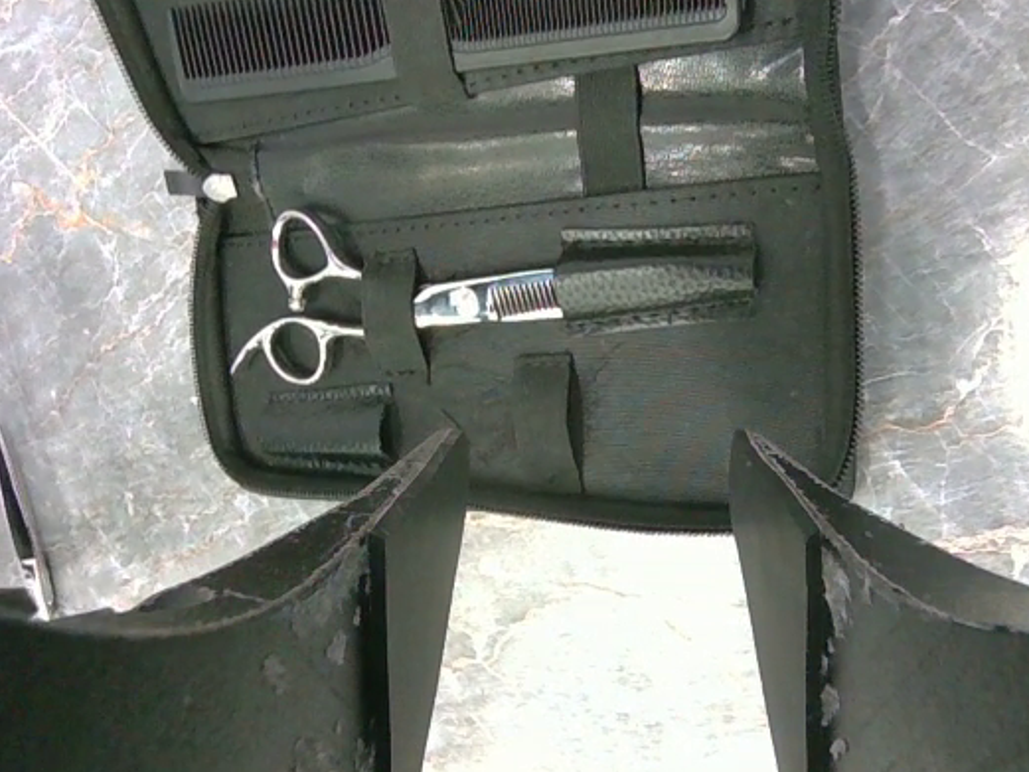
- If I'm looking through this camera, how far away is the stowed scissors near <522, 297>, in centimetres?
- roughly 21.9 cm
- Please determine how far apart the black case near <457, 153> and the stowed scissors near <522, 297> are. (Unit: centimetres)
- roughly 4.7 cm
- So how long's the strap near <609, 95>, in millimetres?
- roughly 31 mm
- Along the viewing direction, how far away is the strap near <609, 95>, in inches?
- roughly 7.9 in
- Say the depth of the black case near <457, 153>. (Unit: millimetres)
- roughly 224 mm
